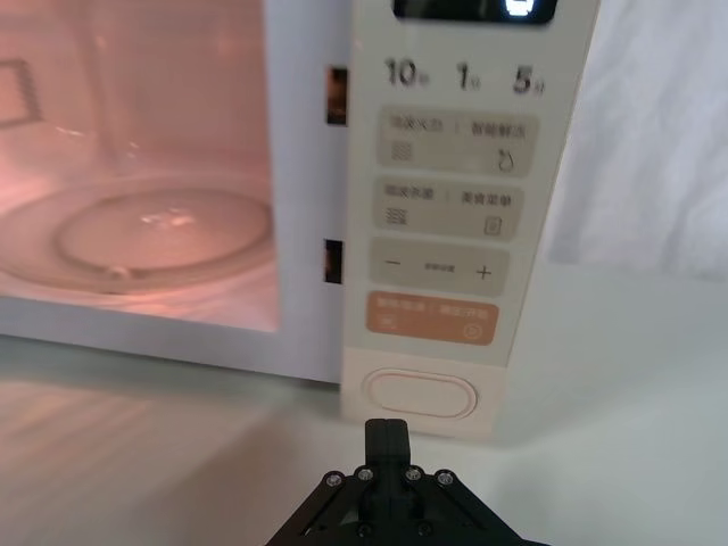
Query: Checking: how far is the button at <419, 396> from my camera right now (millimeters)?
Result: ~228 millimeters
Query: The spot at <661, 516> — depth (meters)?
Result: ~0.221 meters
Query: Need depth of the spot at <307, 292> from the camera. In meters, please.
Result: ~0.217 meters
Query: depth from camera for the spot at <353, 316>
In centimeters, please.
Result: ~21.1 centimeters
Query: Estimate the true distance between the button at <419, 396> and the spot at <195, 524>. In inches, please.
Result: ~4.8 inches
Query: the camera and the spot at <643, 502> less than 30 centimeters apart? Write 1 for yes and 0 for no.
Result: 1
